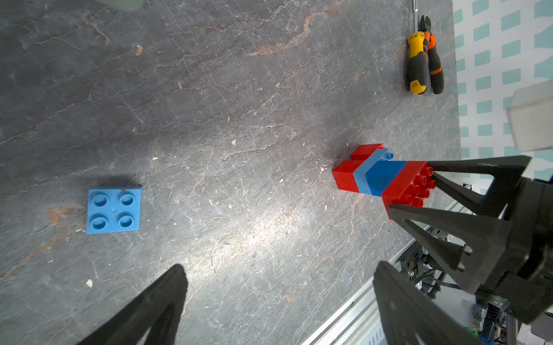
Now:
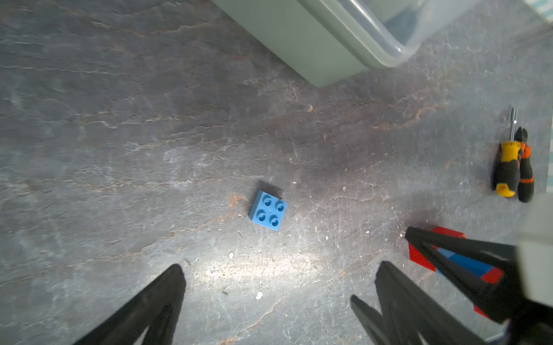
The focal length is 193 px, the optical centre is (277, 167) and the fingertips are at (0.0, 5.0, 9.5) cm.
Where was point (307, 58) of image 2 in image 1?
out of view
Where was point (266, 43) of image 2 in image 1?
out of view
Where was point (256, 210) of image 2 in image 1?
[88, 217]
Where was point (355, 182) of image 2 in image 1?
[247, 130]
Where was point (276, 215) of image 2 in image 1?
[127, 211]
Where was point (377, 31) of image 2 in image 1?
out of view
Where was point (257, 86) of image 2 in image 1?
[14, 33]
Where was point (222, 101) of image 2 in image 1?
out of view
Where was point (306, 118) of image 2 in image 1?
[137, 66]
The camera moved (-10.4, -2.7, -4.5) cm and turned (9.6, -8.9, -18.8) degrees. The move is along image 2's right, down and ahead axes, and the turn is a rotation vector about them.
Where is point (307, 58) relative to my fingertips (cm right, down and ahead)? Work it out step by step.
Match in image 1: out of view, so can't triangulate
Estimated depth ≈ 19.4 cm
Right of the camera ≈ 3.0 cm
Down from the camera ≈ -10.3 cm
Offset = (right, down, depth) − fingertips = (3.0, -10.3, 19.4) − (0.0, 5.0, 9.5) = (3.0, -15.3, 9.9) cm
Between the fingers? no
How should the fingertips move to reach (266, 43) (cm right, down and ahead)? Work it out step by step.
Match in image 1: out of view, so can't triangulate
Estimated depth ≈ 21.1 cm
Right of the camera ≈ -1.3 cm
Down from the camera ≈ -12.7 cm
Offset = (right, down, depth) − fingertips = (-1.3, -12.7, 21.1) − (0.0, 5.0, 9.5) = (-1.3, -17.7, 11.6) cm
Between the fingers? no
